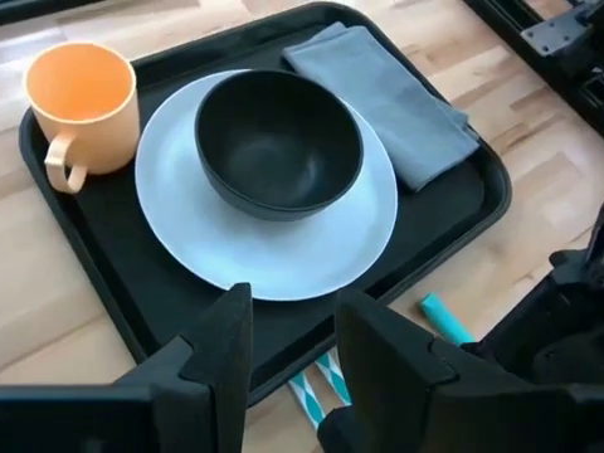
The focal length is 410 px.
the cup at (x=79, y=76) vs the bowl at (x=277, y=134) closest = The cup
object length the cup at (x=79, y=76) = 11.2 cm
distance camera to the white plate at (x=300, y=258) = 38.9 cm
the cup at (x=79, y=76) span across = 7.6 cm
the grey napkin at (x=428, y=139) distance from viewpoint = 46.8 cm
